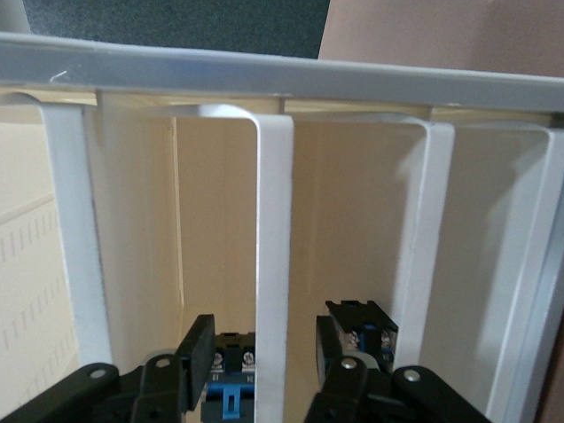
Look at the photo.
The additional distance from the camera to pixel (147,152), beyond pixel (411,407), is four inches.
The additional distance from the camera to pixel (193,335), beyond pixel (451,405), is two inches.
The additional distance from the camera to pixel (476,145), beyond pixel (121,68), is three inches.
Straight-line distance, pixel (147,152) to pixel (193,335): four inches.
